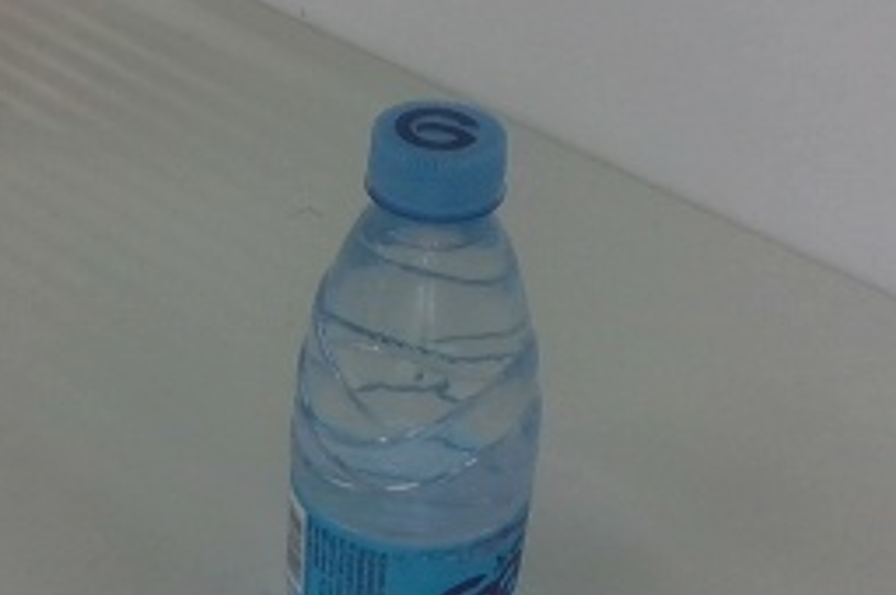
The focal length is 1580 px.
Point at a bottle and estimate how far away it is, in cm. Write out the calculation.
Position in the image: (418, 362)
Endpoints: (299, 384), (540, 408)
Span in the image = √((540 − 299)² + (408 − 384)²) = 242 px
Real span ≈ 5.9 cm
Distance from the camera = focal length × real span / span in the image = 1580 × 5.9 / 242 = 38.5 cm
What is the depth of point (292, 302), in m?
0.576
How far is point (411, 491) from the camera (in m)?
0.384
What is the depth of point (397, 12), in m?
0.704
